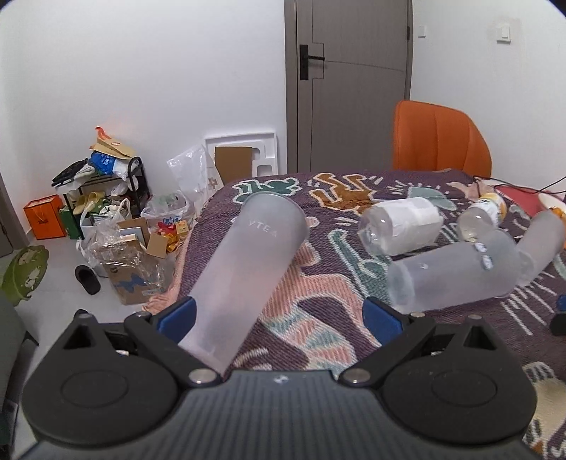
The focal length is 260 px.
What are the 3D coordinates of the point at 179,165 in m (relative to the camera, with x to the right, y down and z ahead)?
(-0.598, -0.419, 1.457)

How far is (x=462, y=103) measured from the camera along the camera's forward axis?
3.400ft

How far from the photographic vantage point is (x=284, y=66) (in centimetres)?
137.1

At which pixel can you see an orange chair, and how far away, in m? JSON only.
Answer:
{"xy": [442, 138], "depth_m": 0.773}

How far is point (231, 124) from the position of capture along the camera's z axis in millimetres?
1553

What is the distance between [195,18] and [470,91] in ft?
5.267

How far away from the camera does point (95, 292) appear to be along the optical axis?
1215mm

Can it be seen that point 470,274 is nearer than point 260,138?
Yes

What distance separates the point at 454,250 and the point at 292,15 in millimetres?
1625

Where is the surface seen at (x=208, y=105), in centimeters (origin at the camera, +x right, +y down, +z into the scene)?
(-44.5, -80.9, 145.7)

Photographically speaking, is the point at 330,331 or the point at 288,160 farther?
the point at 288,160

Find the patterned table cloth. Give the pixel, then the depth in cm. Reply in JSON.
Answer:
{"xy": [318, 283], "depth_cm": 28.4}

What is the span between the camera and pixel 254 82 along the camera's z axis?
141.5 cm

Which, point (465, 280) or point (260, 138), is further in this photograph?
point (260, 138)

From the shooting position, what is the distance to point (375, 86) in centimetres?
147.1

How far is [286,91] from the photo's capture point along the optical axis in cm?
145.3

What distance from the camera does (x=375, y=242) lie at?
0.303 m

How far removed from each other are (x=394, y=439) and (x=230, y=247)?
21.6cm

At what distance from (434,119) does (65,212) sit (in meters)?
2.259
